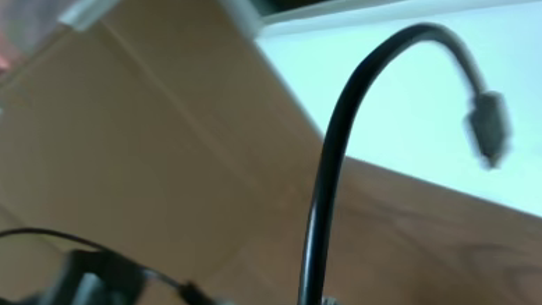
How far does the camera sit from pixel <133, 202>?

0.968 m.

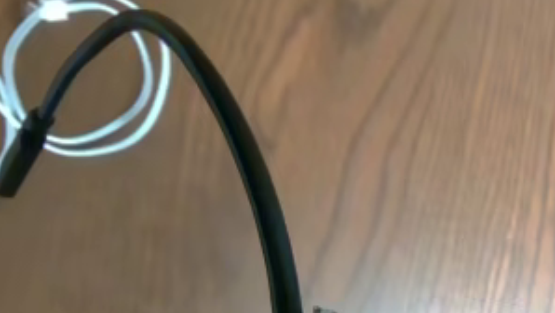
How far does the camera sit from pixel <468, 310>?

0.415 m.

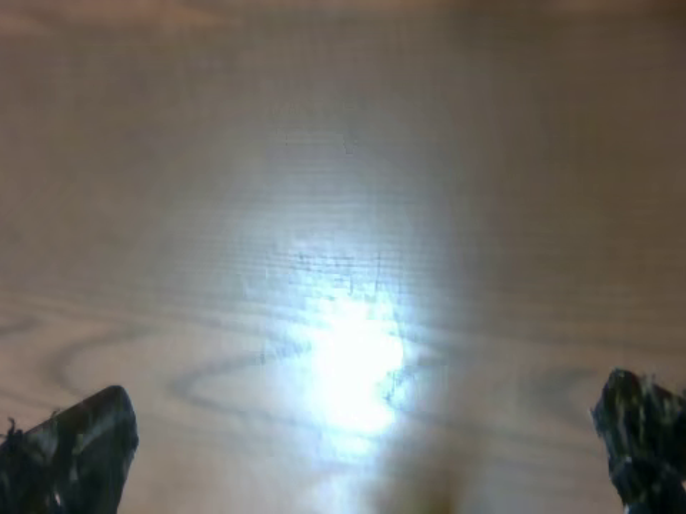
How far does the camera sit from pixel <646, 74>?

0.198 m.

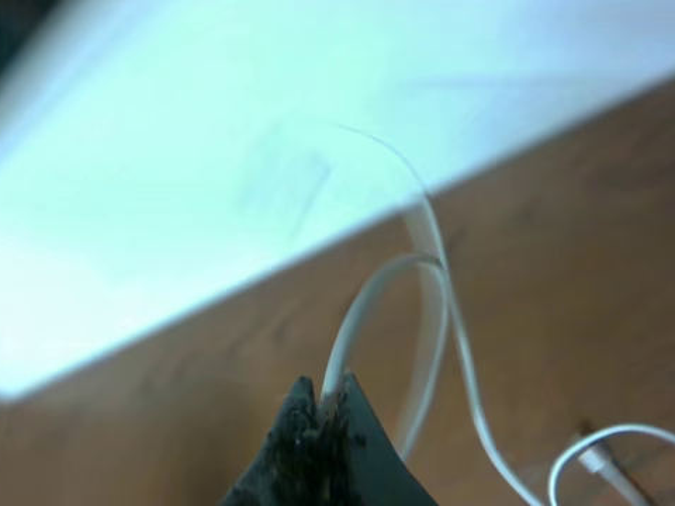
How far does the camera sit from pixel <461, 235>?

0.501 m.

